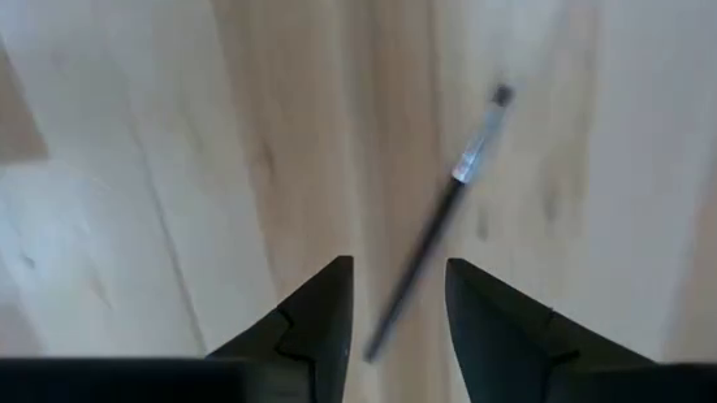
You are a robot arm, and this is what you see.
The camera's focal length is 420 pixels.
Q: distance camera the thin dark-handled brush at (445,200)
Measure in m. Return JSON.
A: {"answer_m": 0.168}
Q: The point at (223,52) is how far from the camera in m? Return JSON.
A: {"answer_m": 0.152}
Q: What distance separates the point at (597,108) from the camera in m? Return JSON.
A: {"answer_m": 0.148}
